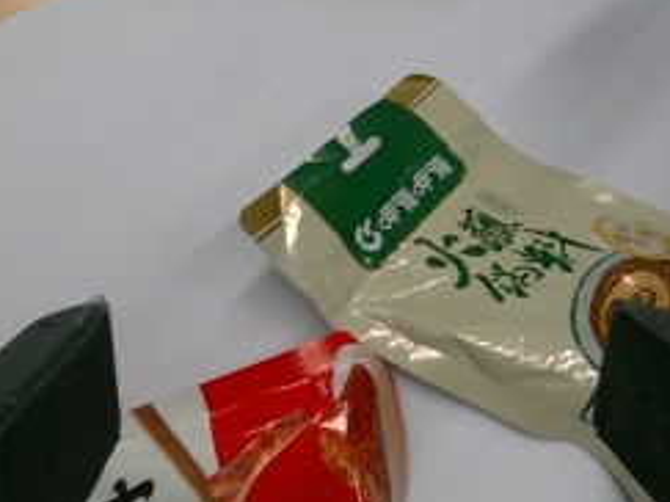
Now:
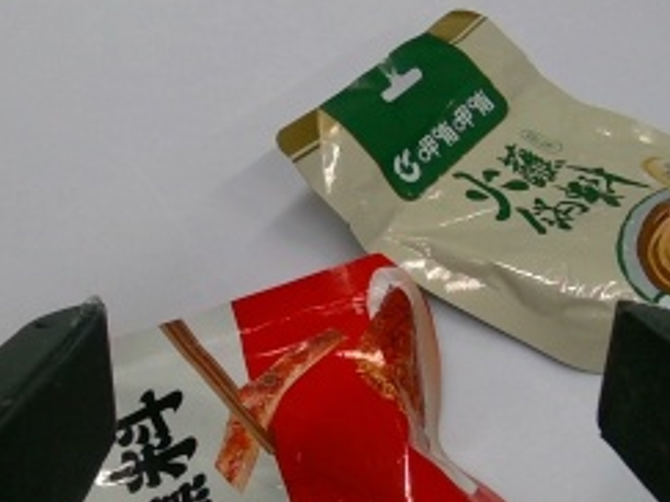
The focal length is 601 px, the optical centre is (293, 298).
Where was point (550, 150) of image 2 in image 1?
[506, 212]
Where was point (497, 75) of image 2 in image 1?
[453, 138]
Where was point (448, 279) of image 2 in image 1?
[411, 350]
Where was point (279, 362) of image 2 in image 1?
[248, 448]
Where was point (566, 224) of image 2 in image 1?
[522, 291]
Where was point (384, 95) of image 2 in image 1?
[344, 166]
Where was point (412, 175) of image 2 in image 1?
[373, 244]
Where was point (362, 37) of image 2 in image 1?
[323, 99]
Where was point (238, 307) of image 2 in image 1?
[207, 389]
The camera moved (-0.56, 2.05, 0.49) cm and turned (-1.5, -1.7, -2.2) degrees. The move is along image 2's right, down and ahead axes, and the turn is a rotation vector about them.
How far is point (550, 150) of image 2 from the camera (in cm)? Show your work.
Same point in image 1: (506, 212)
Lens distortion: small
Without the rotation = (506, 212) rotated by (1.5, 1.7, 2.2) degrees = (531, 204)
Shift in y = 204 - 150 = 54 px
Pixels from centre = 204 - 298 = -94 px
Depth = (focal length * move down - pixels from centre * move ahead) / shift = (601 * 2.05 - (-94) * 0.49) / 54 = (1232.05 - (-46.06)) / 54 = 1278.11 / 54 = 23.7 cm
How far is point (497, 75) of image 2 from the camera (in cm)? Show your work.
Same point in image 1: (453, 138)
Lens distortion: small
Without the rotation = (453, 138) rotated by (1.5, 1.7, 2.2) degrees = (480, 126)
Shift in y = 126 - 75 = 51 px
Pixels from centre = 126 - 298 = -172 px
Depth = (focal length * move down - pixels from centre * move ahead) / shift = (601 * 2.05 - (-172) * 0.49) / 51 = (1232.05 - (-84.28)) / 51 = 1316.33 / 51 = 25.8 cm
